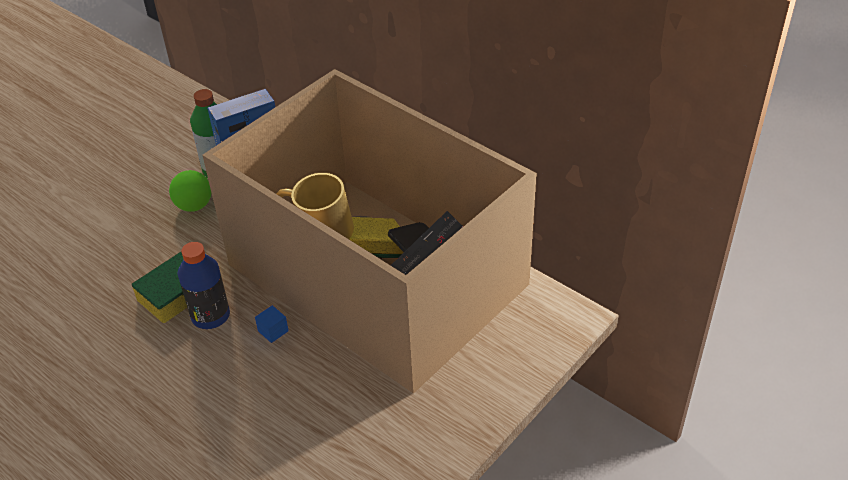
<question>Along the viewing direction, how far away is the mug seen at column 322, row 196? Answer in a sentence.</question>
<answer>It's roughly 143 cm from the lens.</answer>
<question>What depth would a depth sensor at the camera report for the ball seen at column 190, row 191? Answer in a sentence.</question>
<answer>I'd estimate 159 cm.</answer>
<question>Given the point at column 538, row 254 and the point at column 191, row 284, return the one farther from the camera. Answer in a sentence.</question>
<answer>That's the point at column 538, row 254.</answer>
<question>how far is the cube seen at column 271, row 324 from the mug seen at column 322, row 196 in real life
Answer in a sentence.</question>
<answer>I'd say 19 cm.</answer>
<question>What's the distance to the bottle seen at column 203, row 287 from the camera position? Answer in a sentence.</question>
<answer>It's 139 cm away.</answer>
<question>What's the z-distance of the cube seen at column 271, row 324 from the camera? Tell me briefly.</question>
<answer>About 141 cm.</answer>
